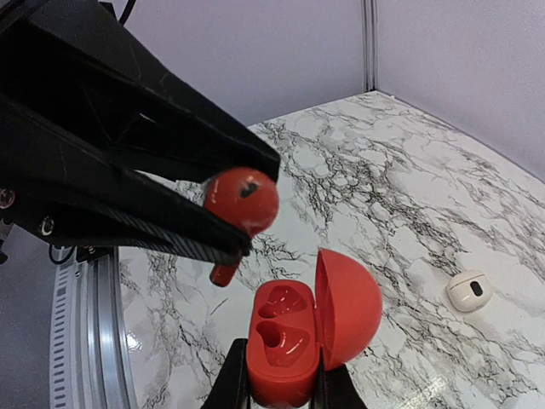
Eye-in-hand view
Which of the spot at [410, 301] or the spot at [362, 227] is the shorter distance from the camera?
the spot at [410, 301]
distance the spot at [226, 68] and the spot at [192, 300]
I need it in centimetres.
52.2 centimetres
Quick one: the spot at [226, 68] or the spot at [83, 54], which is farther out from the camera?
the spot at [226, 68]
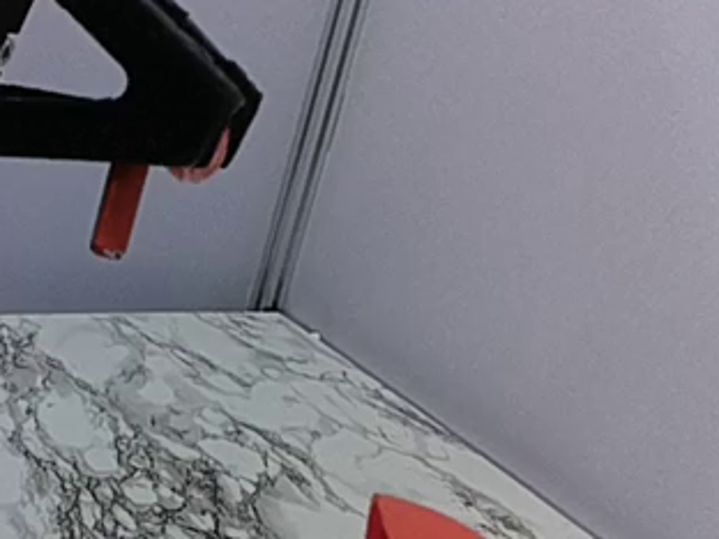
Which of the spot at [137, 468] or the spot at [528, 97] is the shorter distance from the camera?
the spot at [137, 468]
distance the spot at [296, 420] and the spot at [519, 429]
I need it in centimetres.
21.6 centimetres
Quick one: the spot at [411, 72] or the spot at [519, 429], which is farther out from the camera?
the spot at [411, 72]
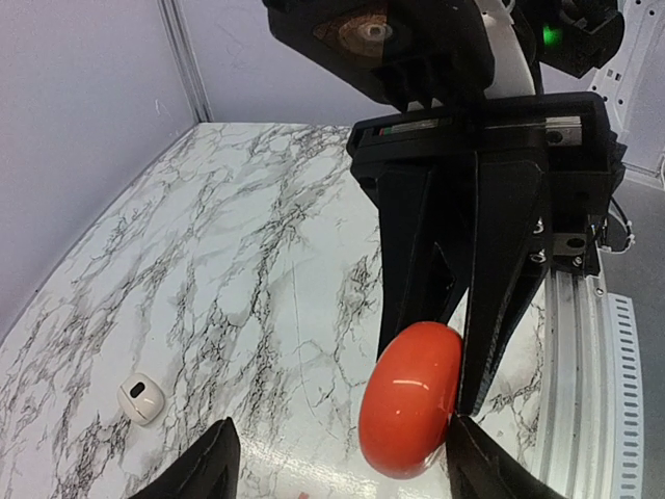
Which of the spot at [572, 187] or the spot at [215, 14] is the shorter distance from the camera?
the spot at [572, 187]
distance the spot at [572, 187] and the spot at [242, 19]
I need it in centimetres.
69.8 centimetres
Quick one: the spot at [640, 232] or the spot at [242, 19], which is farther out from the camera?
the spot at [242, 19]
